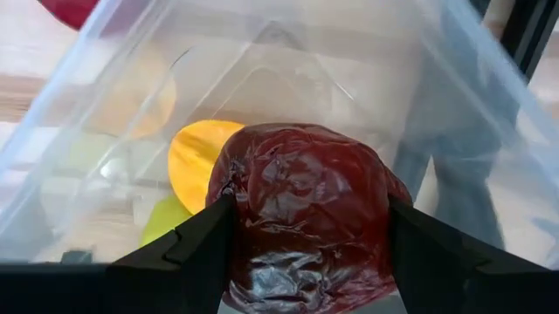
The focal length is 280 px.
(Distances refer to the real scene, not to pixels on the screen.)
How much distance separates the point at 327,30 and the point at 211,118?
115 mm

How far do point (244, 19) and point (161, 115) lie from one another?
101mm

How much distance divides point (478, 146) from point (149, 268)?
0.287 metres

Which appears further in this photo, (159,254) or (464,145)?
(464,145)

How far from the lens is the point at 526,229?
0.288m

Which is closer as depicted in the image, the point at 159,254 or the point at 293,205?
the point at 159,254

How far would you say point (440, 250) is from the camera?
0.222ft

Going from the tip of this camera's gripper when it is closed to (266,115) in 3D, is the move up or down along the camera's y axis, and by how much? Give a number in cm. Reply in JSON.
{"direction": "up", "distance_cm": 5.4}

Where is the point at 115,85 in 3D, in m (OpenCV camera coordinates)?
(-0.131, -0.058, 0.223)

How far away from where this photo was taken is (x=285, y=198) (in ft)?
0.273

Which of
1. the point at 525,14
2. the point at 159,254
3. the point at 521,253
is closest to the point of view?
the point at 159,254

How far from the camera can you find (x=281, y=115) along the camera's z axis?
237mm

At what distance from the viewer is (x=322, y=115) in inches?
9.38

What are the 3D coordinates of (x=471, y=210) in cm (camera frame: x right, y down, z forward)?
(18.8, 5.1, 27.7)

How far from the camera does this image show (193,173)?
18.7 cm

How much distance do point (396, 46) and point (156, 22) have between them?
183mm

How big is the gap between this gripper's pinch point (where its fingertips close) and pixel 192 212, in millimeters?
113

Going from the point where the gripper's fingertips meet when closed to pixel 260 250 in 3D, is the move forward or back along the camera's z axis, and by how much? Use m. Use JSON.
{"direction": "back", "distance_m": 0.024}

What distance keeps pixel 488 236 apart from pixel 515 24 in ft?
0.662

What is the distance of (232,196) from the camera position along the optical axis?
9.5cm

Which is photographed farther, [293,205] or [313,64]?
[313,64]

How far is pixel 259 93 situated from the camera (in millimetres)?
230

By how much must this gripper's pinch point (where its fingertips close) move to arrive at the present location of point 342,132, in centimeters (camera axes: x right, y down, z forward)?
(4.3, -4.1, 13.5)

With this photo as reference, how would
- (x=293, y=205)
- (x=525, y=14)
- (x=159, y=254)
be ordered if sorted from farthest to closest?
(x=525, y=14)
(x=293, y=205)
(x=159, y=254)

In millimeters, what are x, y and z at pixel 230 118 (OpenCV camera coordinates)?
(-42, -34, 236)

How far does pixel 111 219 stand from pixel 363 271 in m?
0.259

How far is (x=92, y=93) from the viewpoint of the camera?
0.737 feet
